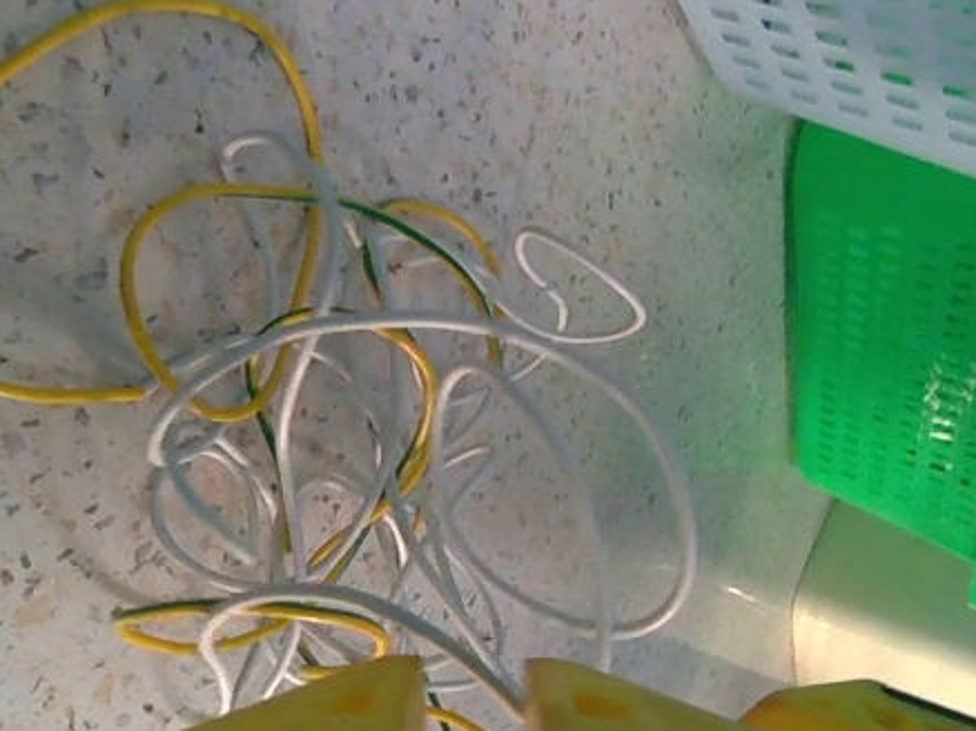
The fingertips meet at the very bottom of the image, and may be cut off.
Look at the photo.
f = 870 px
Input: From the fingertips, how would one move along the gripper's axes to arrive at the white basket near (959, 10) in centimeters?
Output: right by 8.8 cm, then up by 6.3 cm, then forward by 10.6 cm
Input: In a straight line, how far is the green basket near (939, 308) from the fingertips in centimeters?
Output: roughly 27.2 cm
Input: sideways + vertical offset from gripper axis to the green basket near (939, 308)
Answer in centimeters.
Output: right by 16.1 cm, then down by 3.9 cm
